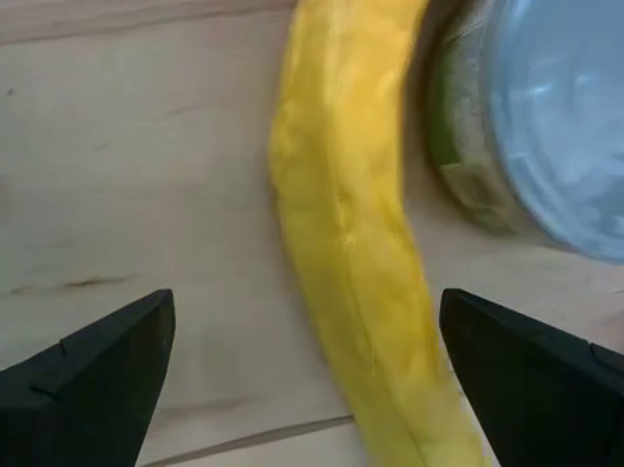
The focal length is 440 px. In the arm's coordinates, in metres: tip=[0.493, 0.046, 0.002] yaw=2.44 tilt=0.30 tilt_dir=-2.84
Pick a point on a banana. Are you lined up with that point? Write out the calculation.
Banana: at (354, 239)
Where the gripper would land: (311, 304)
Error right in the picture ≈ 0.005 m
Error up in the picture ≈ 0.019 m
Picture right, in the arm's axes = (cos(yaw), sin(yaw)) = (cos(2.44), sin(2.44)) = (-0.764, 0.645)
Picture up, in the arm's axes = (-sin(yaw), cos(yaw)) = (-0.645, -0.764)
Move = error right × picture right + error up × picture up = 0.005 × (-0.764, 0.645) + 0.019 × (-0.645, -0.764) = (-0.016, -0.011) m
Goal = tip + move = (0.493, 0.046) + (-0.016, -0.011) = (0.477, 0.035) m
Length of the move = √((-0.016)² + (-0.011)²) = 0.019 m
Lined up (within 0.02 m)? 0.019 < 0.02, so yes
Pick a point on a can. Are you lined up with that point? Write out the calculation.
Can: at (569, 112)
Where the gripper would land: (311, 304)
Error right in the picture ≈ 0.058 m
Error up in the picture ≈ 0.046 m
Picture right, in the arm's axes = (cos(yaw), sin(yaw)) = (cos(2.44), sin(2.44)) = (-0.764, 0.645)
Picture up, in the arm's axes = (-sin(yaw), cos(yaw)) = (-0.645, -0.764)
Move = error right × picture right + error up × picture up = 0.058 × (-0.764, 0.645) + 0.046 × (-0.645, -0.764) = (-0.074, 0.002) m
Goal = tip + move = (0.493, 0.046) + (-0.074, 0.002) = (0.419, 0.048) m
Length of the move = √((-0.074)² + 0.002²) = 0.074 m
Lined up (within 0.02 m)? 0.074 ≥ 0.02, so no
